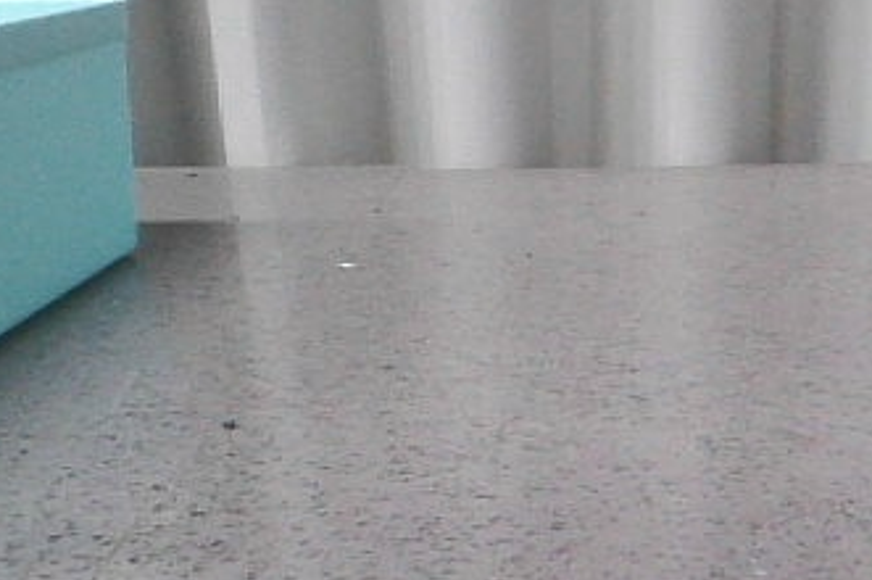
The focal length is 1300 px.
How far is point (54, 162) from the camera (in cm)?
47.8
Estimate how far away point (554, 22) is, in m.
0.746
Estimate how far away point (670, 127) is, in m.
0.716
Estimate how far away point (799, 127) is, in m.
0.791
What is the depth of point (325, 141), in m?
0.748
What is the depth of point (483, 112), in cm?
71.2
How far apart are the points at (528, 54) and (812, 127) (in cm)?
17.7
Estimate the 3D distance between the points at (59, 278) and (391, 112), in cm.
36.1
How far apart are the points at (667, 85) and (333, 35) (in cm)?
19.7
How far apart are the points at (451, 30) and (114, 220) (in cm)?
24.7
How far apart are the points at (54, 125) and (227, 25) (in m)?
0.256
